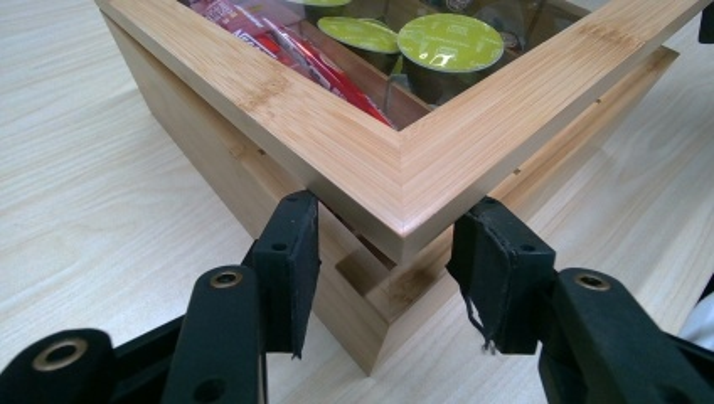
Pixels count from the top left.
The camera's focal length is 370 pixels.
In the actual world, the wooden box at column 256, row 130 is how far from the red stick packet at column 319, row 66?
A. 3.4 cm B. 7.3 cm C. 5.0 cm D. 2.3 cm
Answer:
B. 7.3 cm
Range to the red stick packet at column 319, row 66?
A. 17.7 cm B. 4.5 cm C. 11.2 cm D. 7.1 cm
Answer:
A. 17.7 cm
